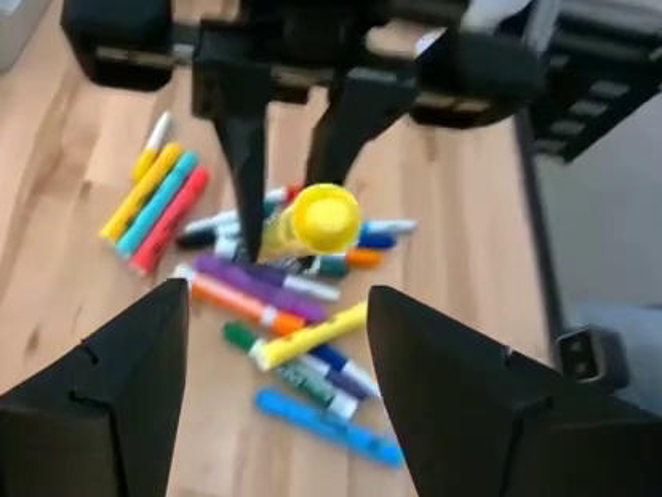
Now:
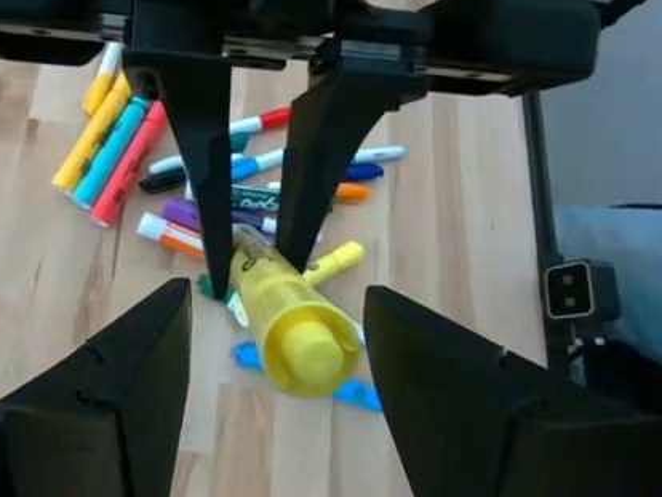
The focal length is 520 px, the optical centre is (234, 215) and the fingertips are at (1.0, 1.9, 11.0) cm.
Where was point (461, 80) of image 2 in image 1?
[448, 112]
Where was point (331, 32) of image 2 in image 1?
[344, 63]
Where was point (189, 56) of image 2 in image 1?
[241, 65]
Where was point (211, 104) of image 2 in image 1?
[256, 107]
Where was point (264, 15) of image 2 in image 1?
[294, 38]
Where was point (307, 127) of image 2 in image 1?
[323, 138]
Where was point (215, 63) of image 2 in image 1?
[259, 70]
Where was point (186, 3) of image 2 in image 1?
[240, 33]
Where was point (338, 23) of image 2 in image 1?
[348, 56]
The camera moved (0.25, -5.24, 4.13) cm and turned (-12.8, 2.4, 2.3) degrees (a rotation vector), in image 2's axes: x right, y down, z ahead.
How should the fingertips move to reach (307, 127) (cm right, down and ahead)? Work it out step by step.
Match in image 1: (323, 138)
Lens distortion: small
With the camera's turn undone = (323, 138) rotated by (12.8, -2.4, -2.3) degrees = (300, 11)
Shift in y = 11 - 127 = -116 px
Pixels from centre = 11 - 215 = -204 px
Depth = (focal length * move down - pixels from centre * move ahead) / shift = (520 * (-5.24) - (-204) * 4.13) / (-116) = (-2724.8 - (-842.52)) / (-116) = -1882.28 / (-116) = 16.2 cm
Right of the camera = (x - centre x) * depth / focal length = (307 - 234) * 16.2 / 520 = 2.3 cm
Down from the camera = (y - centre y) * depth / focal length = (127 - 215) * 16.2 / 520 = -2.7 cm
From the fingertips = (right, down, depth) - fingertips = (2.3, -2.7, 16.2) - (1.0, 1.9, 11.0) = (1.3, -4.6, 5.2) cm
Between the fingers? no
